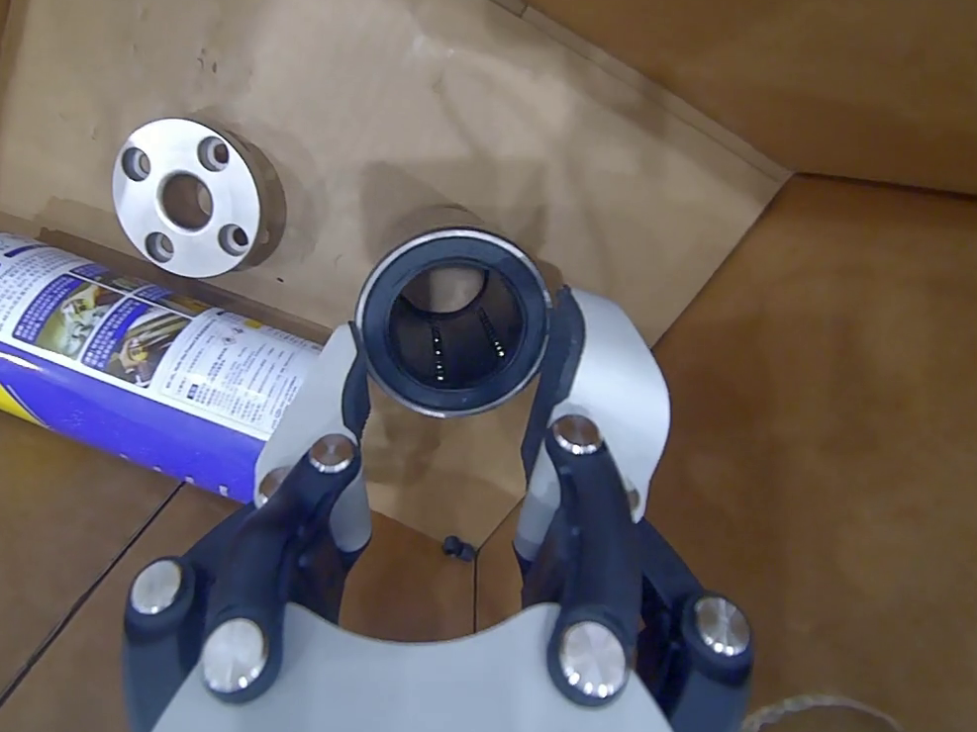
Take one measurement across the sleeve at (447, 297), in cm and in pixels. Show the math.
True size ≈ 5.4 cm
Edges: (427, 232), (484, 412)
Size in the image = √((484 − 427)² + (412 − 232)²) = 189 px
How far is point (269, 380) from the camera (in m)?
0.16
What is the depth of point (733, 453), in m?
0.13
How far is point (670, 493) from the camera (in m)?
0.14
